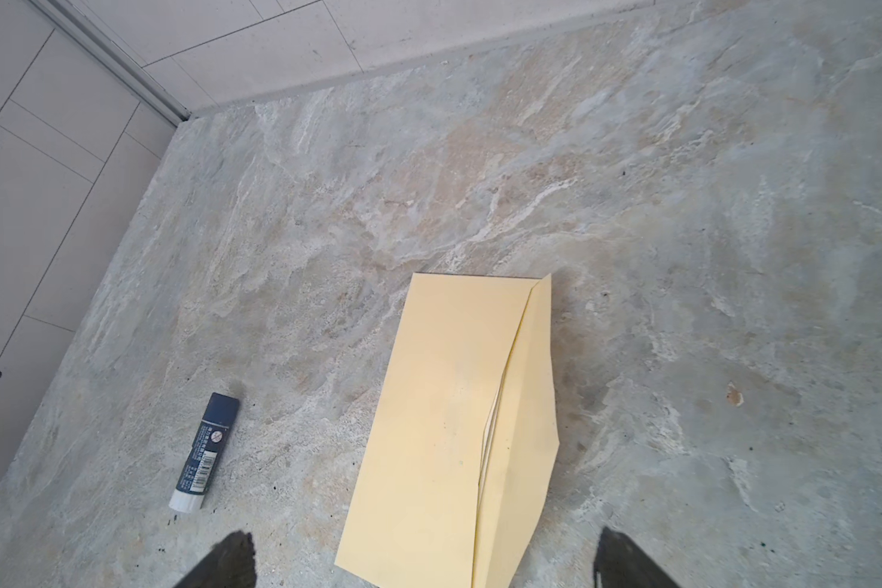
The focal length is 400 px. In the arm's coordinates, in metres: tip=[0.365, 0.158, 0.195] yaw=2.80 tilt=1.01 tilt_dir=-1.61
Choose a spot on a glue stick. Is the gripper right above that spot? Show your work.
Glue stick: pixel (205, 453)
Spot straight below the gripper: (548, 549)
Offset right in the image ≈ -0.287 m
Offset up in the image ≈ 0.073 m
Image right, in the arm's axes = (cos(yaw), sin(yaw)) = (cos(2.80), sin(2.80)) = (-0.942, 0.335)
Image up, in the arm's axes = (-sin(yaw), cos(yaw)) = (-0.335, -0.942)
Move = offset right * image right + offset up * image up = -0.287 * (-0.942, 0.335) + 0.073 * (-0.335, -0.942) = (0.246, -0.165) m
New position = tip + move = (0.365, 0.158) + (0.246, -0.165) = (0.611, -0.007) m
Length of the move = sqrt(0.246^2 + (-0.165)^2) = 0.296 m
Lined up (within 0.02 m)? 0.296 >= 0.02, so no
